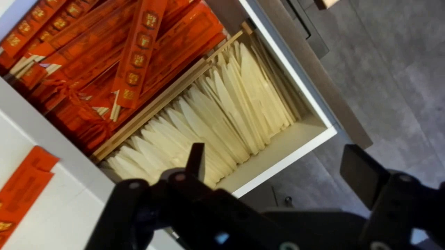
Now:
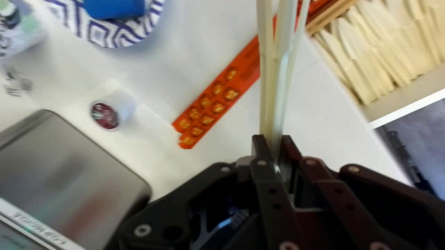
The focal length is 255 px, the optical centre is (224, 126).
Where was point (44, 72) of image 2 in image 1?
out of view
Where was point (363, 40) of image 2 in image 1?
[160, 152]
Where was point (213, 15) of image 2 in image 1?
out of view
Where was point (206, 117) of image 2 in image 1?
out of view
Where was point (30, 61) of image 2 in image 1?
out of view
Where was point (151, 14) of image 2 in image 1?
out of view
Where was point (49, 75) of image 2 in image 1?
out of view
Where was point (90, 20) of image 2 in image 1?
out of view
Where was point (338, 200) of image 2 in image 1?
on the gripper
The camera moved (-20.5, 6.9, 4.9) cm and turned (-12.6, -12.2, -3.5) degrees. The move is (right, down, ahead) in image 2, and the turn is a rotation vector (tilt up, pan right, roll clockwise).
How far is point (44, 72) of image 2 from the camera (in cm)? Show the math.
Match in image 1: out of view, so can't triangulate
Depth by eye: about 38.0 cm
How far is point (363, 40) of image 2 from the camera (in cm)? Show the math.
Match in image 1: (160, 152)
Lens distortion: small
With the camera's turn undone = (160, 152) rotated by (12.6, 12.2, 3.5) degrees = (216, 93)
Parallax in x = 216 - 363 = -147 px
Pixels from centre = 216 - 224 = -8 px
Depth = (focal length * move right - pixels from centre * move ahead) / parallax = (255 * (-20.5) - (-8) * 4.9) / (-147) = (-5227.5 - (-39.2)) / (-147) = -5188.3 / (-147) = 35.3 cm
